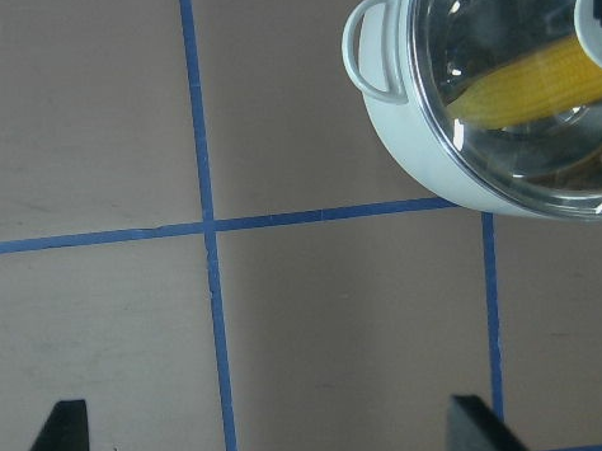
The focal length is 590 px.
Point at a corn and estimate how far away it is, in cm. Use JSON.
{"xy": [556, 78], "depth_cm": 40.8}
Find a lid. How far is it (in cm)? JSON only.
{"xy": [516, 76], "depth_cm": 41.3}
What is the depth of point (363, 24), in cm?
41.4
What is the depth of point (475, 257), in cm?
50.8
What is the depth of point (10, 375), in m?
0.518
